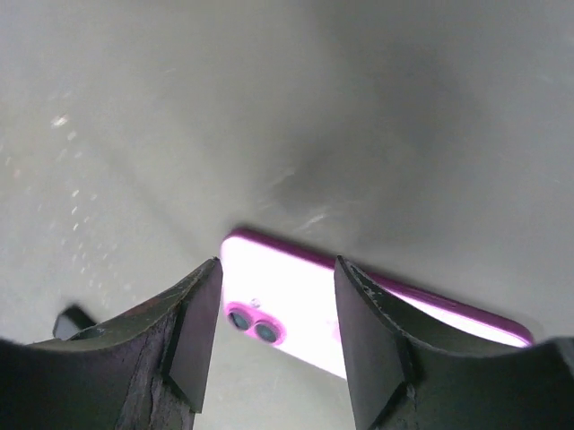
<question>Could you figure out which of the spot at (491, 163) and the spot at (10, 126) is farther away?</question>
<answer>The spot at (10, 126).</answer>
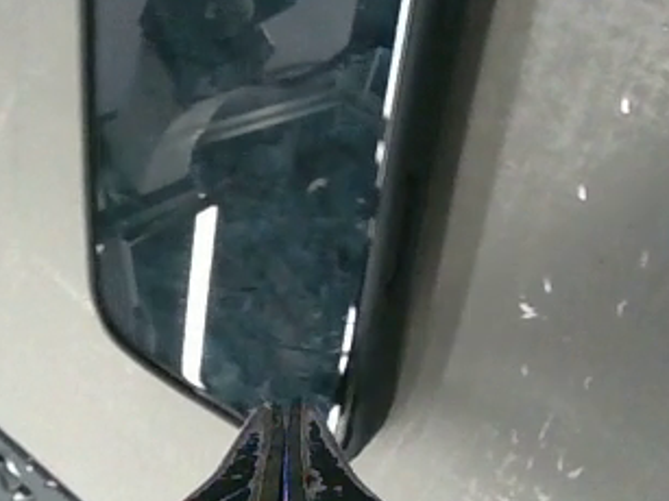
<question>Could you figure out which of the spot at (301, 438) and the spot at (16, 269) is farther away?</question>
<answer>The spot at (16, 269).</answer>
